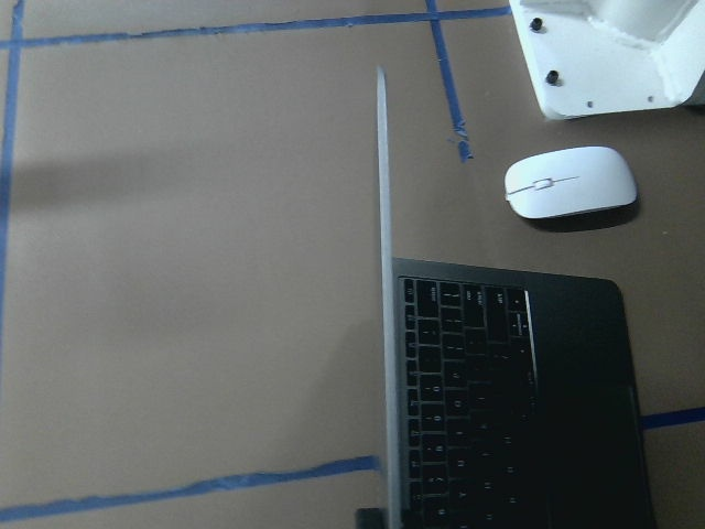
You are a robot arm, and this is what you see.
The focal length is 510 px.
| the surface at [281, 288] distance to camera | 41 centimetres |
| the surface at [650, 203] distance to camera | 45 centimetres |
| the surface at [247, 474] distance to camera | 37 centimetres |
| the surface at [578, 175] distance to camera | 43 centimetres |
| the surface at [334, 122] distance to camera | 46 centimetres |
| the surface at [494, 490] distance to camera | 35 centimetres |
